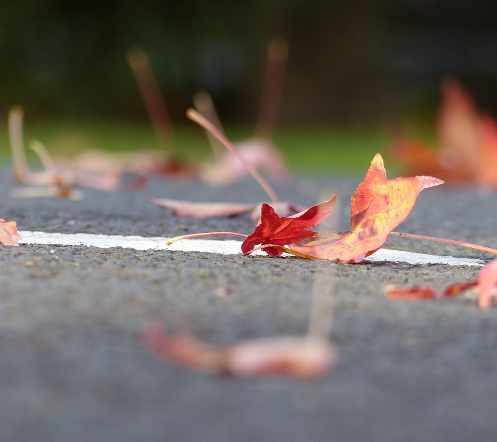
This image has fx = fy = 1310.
<question>Say the depth of the spot at (29, 362). Use meters. Reply in plain English.</question>
<answer>As far as I can tell, the spot at (29, 362) is 0.433 m from the camera.</answer>
<question>How far off is the pink leaf fragment @ (245, 355) from the fallen maple leaf @ (364, 220)? Use meters. Reply in plain English.</question>
<answer>Taking depth into account, the fallen maple leaf @ (364, 220) and the pink leaf fragment @ (245, 355) are 0.163 m apart.</answer>
<question>I'd like the distance from the camera to the red maple leaf @ (286, 227). Use meters. Reply in plain English.</question>
<answer>The depth of the red maple leaf @ (286, 227) is 0.596 m.</answer>
<question>If I'm looking through this camera, how far away is the leaf stem @ (233, 150)? Use meters. Reply in plain English.</question>
<answer>The camera sees the leaf stem @ (233, 150) at a depth of 0.651 m.</answer>
<question>which is nearer, the pink leaf fragment @ (245, 355) or the fallen maple leaf @ (364, 220)
Reply in plain English.</question>
<answer>Depth-wise, of the pink leaf fragment @ (245, 355) and the fallen maple leaf @ (364, 220), the nearer is the pink leaf fragment.</answer>
<question>How much distance lies between the leaf stem @ (233, 150) and the red maple leaf @ (286, 227), point to point? Use meters. Reply in plain English.</question>
<answer>A straight line from the leaf stem @ (233, 150) to the red maple leaf @ (286, 227) would be 0.071 m long.</answer>
<question>Tell me if the spot at (333, 367) is nearer to the camera than 0.2 m. Return a boolean.</question>
<answer>False</answer>
